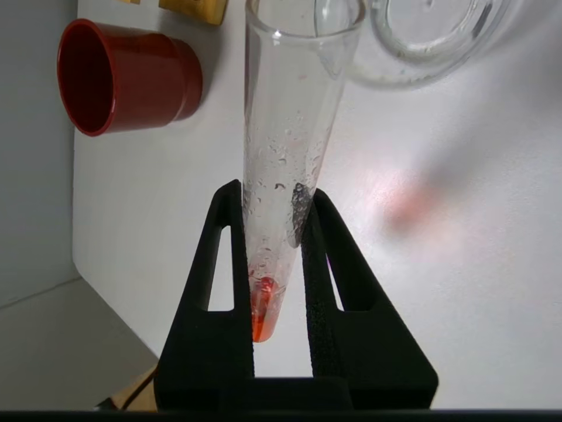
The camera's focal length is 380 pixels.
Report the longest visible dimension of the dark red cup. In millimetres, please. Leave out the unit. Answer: 114
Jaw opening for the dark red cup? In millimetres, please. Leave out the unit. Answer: 76
